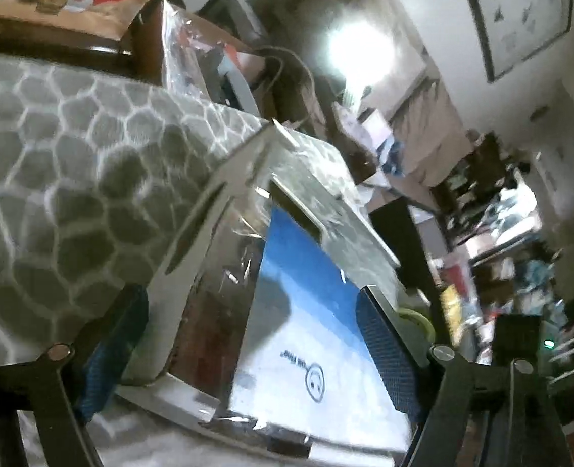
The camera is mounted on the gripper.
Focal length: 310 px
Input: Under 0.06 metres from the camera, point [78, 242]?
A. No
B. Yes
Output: A.
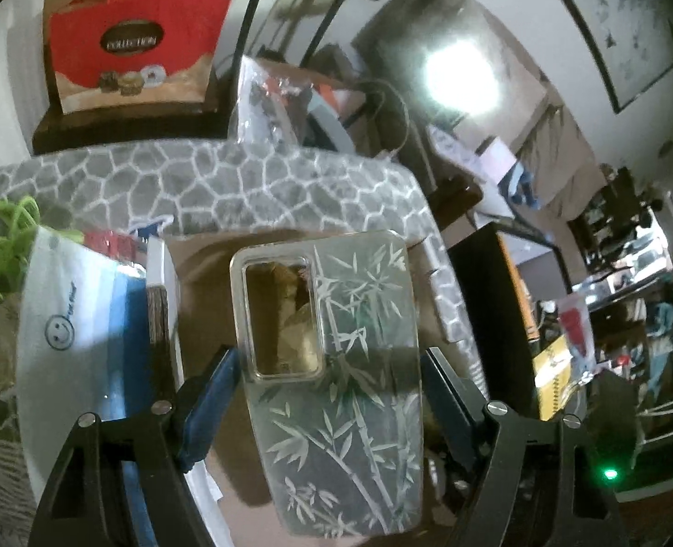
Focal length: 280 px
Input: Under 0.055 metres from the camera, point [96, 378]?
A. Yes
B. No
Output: B.
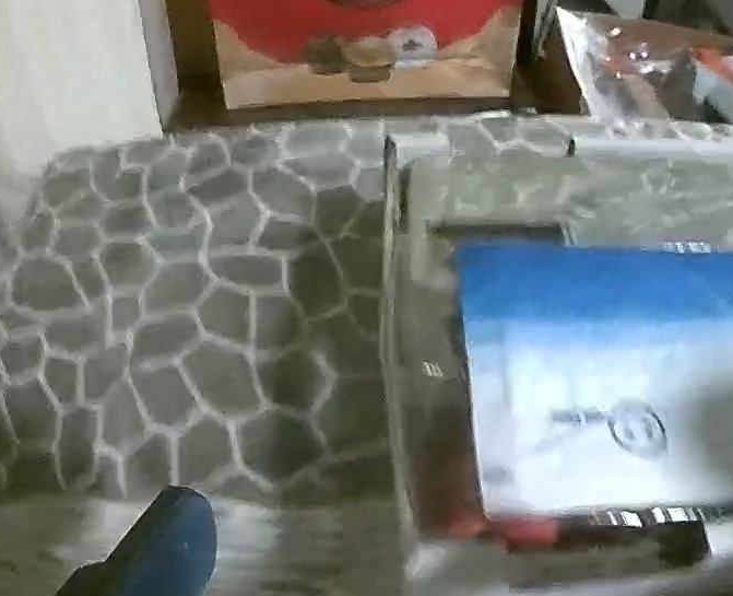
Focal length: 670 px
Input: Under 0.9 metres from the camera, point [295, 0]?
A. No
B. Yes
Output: B.
